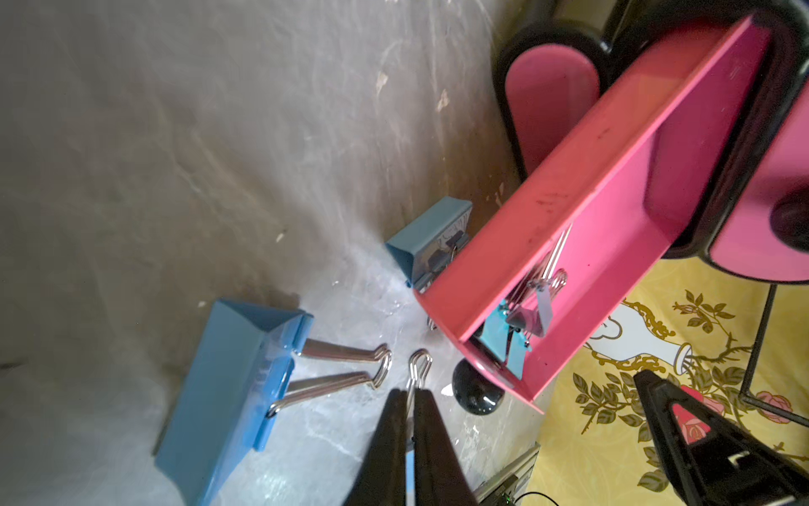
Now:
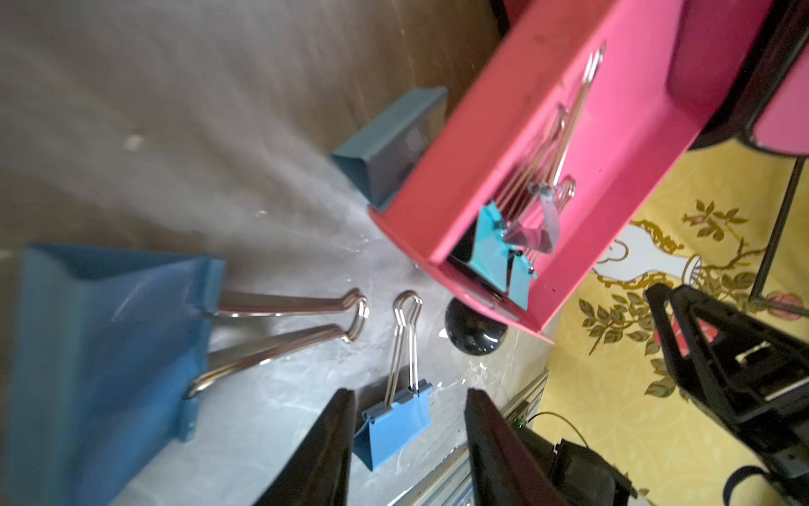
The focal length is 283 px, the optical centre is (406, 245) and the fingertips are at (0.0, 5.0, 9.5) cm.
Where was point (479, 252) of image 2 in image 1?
[487, 328]
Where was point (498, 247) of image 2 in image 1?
[501, 324]
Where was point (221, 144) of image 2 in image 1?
[324, 237]
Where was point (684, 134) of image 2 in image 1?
[658, 245]
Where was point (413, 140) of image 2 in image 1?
[443, 235]
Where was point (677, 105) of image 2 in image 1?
[652, 220]
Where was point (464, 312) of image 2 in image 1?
[470, 374]
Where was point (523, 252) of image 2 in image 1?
[521, 329]
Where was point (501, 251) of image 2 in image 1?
[503, 327]
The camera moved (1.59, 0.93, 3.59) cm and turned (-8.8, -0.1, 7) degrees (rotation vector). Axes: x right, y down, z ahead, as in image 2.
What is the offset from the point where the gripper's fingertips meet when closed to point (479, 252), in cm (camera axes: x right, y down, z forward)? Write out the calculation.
Same point in image 1: (487, 328)
Lens distortion: small, but non-square pixels can throw off triangulation
Estimated depth ≈ 11.0 cm
Right of the camera = (x - centre x) * depth / focal length = (479 - 406) * 11.0 / 283 = 2.8 cm
Down from the camera = (y - centre y) * depth / focal length = (252 - 245) * 11.0 / 283 = 0.3 cm
Offset = (right, down, depth) - fingertips = (2.8, 0.3, 11.0) - (0.0, 5.0, 9.5) = (2.8, -4.7, 1.5) cm
Between the fingers? no
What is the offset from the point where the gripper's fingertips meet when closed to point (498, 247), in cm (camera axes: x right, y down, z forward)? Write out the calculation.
Same point in image 1: (501, 324)
Lens distortion: small, but non-square pixels can throw off triangulation
Estimated depth ≈ 12.9 cm
Right of the camera = (x - centre x) * depth / focal length = (498 - 406) * 12.9 / 283 = 4.2 cm
Down from the camera = (y - centre y) * depth / focal length = (247 - 245) * 12.9 / 283 = 0.1 cm
Offset = (right, down, depth) - fingertips = (4.2, 0.1, 12.9) - (0.0, 5.0, 9.5) = (4.2, -4.9, 3.4) cm
Between the fingers? no
